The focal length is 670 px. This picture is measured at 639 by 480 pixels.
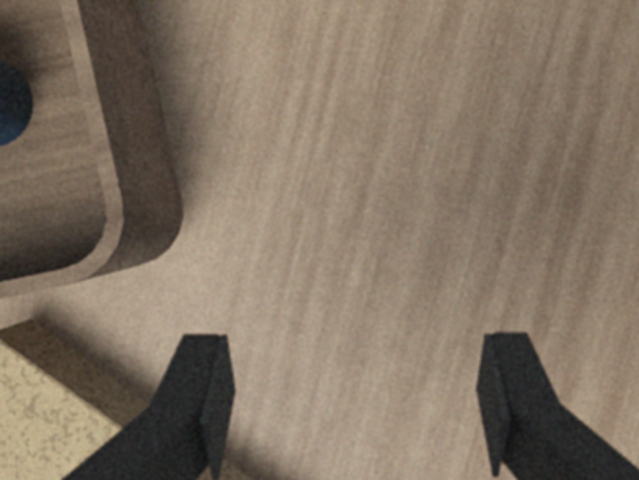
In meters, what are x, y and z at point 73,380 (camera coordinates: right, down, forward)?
(-0.088, 0.051, 0.250)

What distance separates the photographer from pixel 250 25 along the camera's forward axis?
258 millimetres

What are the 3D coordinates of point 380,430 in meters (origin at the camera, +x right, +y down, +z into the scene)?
(0.024, 0.075, 0.263)

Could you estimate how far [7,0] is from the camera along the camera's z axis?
0.26m

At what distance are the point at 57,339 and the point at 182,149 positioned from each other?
0.09 m

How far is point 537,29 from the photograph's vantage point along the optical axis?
0.815 ft

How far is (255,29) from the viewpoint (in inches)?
10.15

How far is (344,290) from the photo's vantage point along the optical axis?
0.26 meters

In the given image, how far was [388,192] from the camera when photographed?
25.7 cm

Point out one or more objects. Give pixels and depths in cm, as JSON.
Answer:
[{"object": "bin", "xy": [46, 178], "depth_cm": 26.5}]

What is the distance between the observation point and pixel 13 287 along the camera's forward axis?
207 millimetres

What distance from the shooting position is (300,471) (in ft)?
0.87
